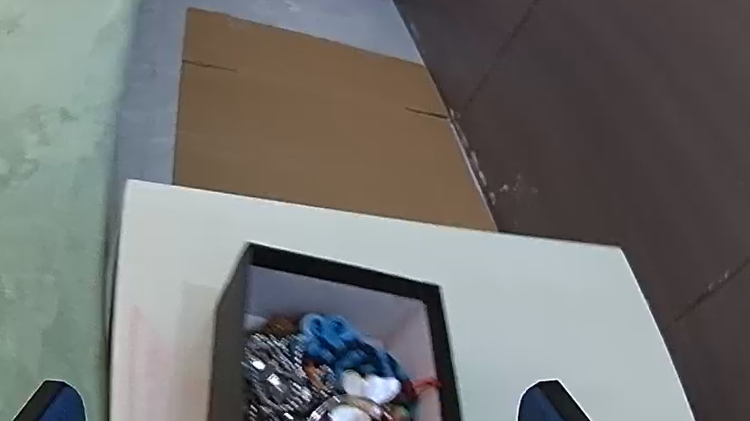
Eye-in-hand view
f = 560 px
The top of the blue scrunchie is 1.2 inches above the work surface.
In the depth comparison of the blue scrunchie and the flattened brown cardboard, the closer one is the blue scrunchie.
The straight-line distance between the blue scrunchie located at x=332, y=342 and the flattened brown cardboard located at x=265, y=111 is 36.2 inches.
